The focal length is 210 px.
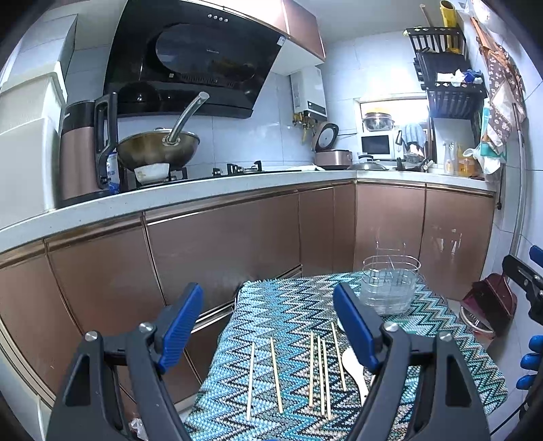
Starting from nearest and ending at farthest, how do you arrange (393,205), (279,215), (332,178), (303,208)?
(279,215) → (303,208) → (332,178) → (393,205)

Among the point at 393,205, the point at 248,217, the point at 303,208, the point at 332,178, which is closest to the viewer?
the point at 248,217

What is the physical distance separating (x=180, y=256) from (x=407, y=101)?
197.4 centimetres

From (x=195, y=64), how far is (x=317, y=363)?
1138 millimetres

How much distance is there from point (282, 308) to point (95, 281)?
1.554ft

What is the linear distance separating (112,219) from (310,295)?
543 mm

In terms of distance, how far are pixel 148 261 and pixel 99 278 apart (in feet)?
0.433

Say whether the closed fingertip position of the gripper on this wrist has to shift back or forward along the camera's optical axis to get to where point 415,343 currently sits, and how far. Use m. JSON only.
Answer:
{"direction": "back", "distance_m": 0.066}

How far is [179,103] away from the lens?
836mm

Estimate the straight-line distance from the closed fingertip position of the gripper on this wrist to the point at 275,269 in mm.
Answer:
647

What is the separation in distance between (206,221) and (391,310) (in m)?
0.527

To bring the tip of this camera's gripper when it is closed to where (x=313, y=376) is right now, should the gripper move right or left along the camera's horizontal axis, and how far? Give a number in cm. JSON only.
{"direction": "right", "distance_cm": 8.2}

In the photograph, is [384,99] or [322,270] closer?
[322,270]

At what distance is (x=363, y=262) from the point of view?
1.286 meters

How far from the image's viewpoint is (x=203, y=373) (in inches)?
22.52

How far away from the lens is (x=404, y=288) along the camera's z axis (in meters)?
0.393

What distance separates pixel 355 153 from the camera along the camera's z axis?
1639mm

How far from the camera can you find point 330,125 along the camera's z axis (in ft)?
5.109

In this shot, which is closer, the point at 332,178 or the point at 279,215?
the point at 279,215

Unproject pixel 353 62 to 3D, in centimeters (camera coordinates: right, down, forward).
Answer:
(79.0, -154.5, 135.4)

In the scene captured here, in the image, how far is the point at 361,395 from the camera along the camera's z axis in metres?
0.235

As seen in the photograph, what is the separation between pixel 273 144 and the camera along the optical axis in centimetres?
143.1

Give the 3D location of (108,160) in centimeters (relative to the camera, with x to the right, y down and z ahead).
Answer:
(-55.1, -23.5, 53.3)

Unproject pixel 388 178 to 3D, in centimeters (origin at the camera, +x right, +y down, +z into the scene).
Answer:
(69.0, -28.7, 103.4)

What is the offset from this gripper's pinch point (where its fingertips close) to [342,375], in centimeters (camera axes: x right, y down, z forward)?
(13.4, 23.0, 16.0)

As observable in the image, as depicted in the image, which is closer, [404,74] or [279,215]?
[279,215]

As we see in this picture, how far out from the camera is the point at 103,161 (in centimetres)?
35.8
